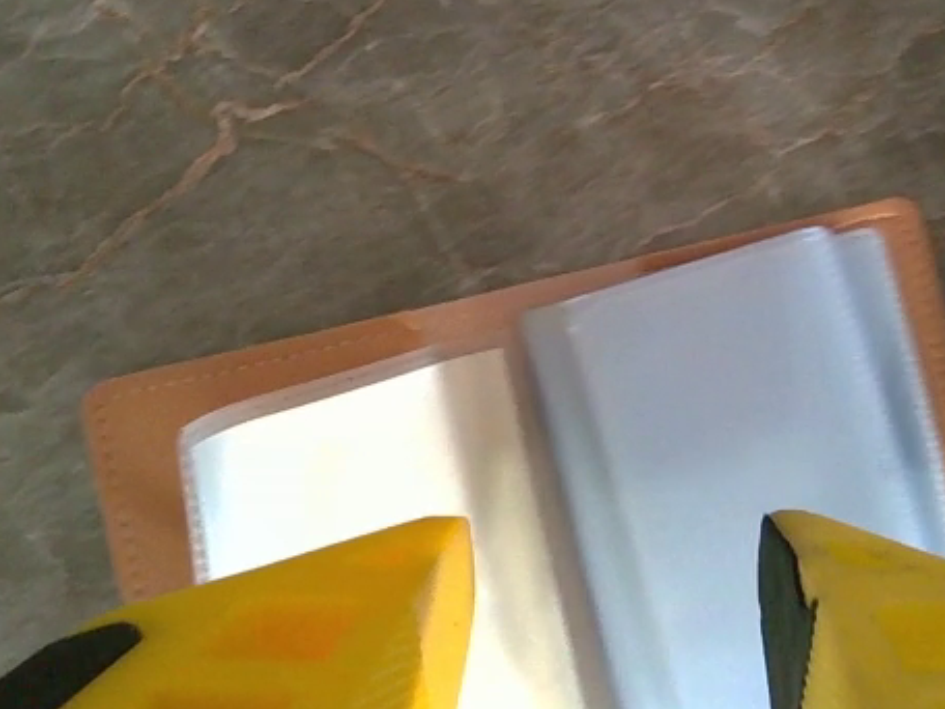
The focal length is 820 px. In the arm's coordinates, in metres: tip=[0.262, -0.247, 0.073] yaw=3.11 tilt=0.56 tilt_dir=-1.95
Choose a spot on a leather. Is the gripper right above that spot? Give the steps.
Leather: at (135, 417)
Spot straight below the gripper: (541, 467)
Offset right in the picture ≈ -0.071 m
Offset up in the picture ≈ 0.011 m
Picture right, in the arm's axes = (cos(yaw), sin(yaw)) = (cos(3.11), sin(3.11)) = (-1.000, 0.032)
Picture up, in the arm's axes = (-sin(yaw), cos(yaw)) = (-0.032, -1.000)
Move = offset right · picture right + offset up · picture up = -0.071 · (-1.000, 0.032) + 0.011 · (-0.032, -1.000) = (0.071, -0.013) m
New position = tip + move = (0.262, -0.247) + (0.071, -0.013) = (0.333, -0.260) m
Length of the move = √(0.071² + (-0.013)²) = 0.072 m
Lined up (within 0.02 m)? 0.072 ≥ 0.02, so no
